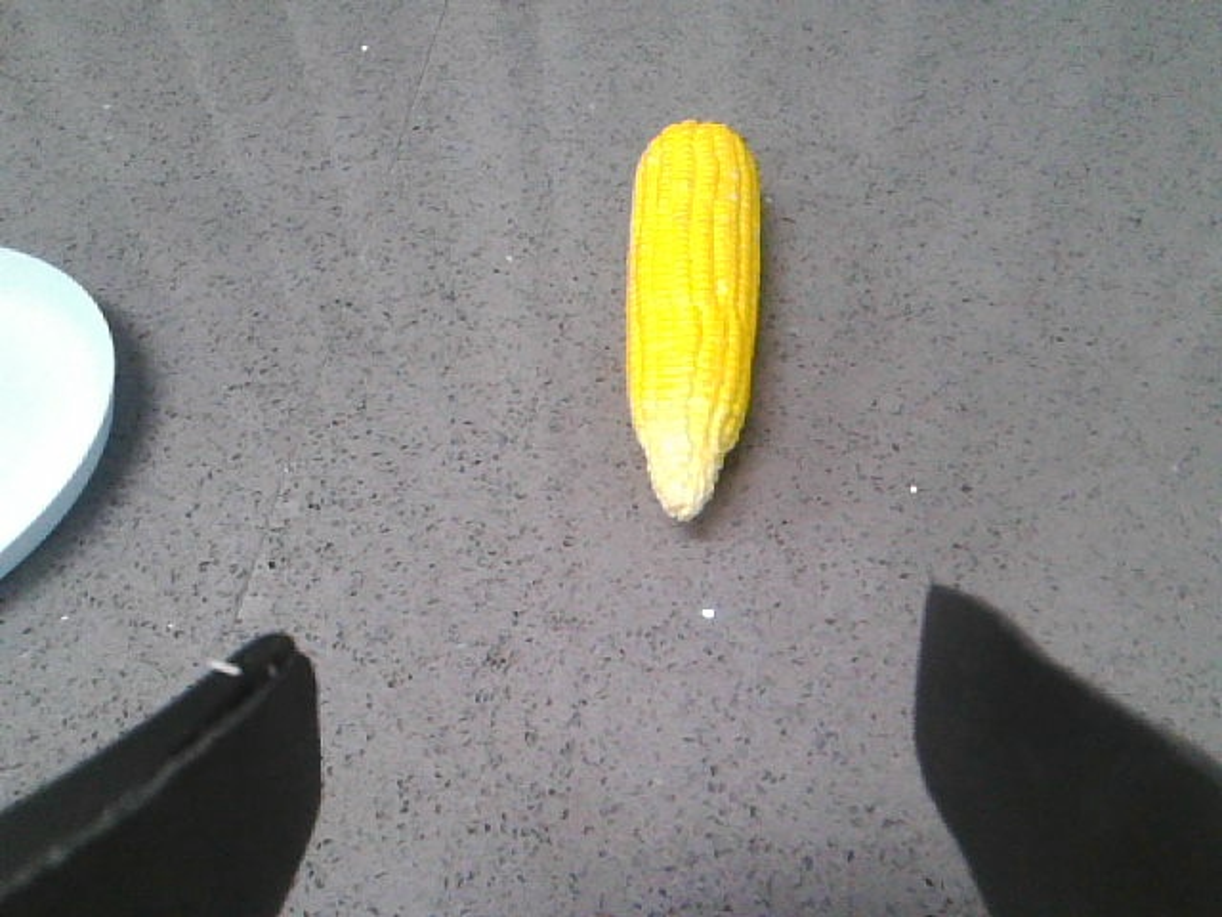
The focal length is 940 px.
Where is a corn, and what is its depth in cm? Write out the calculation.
Position in the image: (694, 239)
Edges: (628, 318), (755, 324)
Span in the image = √((755 − 628)² + (324 − 318)²) = 127 px
Actual span ≈ 4.5 cm
Depth = focal length × actual span ÷ span in the image = 940 × 4.5 ÷ 127 = 33.3 cm
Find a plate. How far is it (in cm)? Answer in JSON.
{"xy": [58, 348], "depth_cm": 36.2}
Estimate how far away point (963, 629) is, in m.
0.107
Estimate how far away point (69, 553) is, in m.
0.314
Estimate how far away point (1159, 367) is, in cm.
35.7
